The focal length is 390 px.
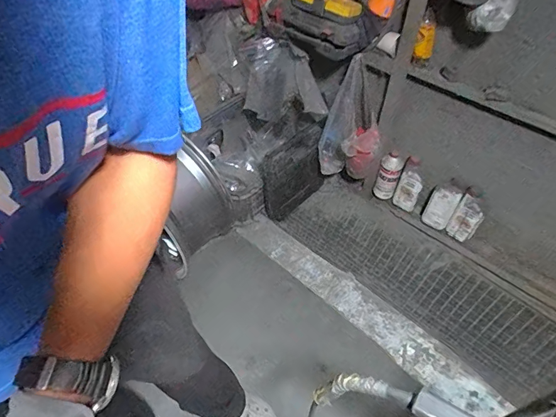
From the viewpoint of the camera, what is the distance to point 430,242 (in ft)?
4.834

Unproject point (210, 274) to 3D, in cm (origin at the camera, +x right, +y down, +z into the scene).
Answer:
(-21.9, 21.7, 129.5)

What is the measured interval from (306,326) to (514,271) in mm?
755

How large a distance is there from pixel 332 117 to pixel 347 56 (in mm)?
237

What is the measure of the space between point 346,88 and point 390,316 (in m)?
0.757

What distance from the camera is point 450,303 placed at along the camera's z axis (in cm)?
129.6

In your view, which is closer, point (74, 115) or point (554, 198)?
point (74, 115)

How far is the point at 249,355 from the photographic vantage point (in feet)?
3.819

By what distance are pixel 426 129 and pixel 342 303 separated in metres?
0.648

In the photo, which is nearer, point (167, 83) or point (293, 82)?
point (167, 83)

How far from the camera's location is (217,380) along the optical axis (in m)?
1.038

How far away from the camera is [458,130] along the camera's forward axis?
49.18 inches

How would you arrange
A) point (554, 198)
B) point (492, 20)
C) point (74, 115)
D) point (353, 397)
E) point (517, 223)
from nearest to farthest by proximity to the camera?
point (74, 115), point (492, 20), point (353, 397), point (554, 198), point (517, 223)

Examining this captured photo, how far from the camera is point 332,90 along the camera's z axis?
1322 mm

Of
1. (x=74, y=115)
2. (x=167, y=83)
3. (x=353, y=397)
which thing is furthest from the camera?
(x=353, y=397)

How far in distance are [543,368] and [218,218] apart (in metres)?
1.062

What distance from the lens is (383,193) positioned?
4.941 feet

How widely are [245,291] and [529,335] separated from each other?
0.908 meters

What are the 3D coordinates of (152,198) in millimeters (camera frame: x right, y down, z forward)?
(-106, -9, 337)

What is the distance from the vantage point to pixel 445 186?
1.366 m

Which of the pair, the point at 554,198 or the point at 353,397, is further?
the point at 554,198

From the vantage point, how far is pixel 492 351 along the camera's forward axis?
1197 mm

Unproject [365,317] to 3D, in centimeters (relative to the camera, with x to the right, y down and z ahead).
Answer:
(28.5, 35.2, 126.6)
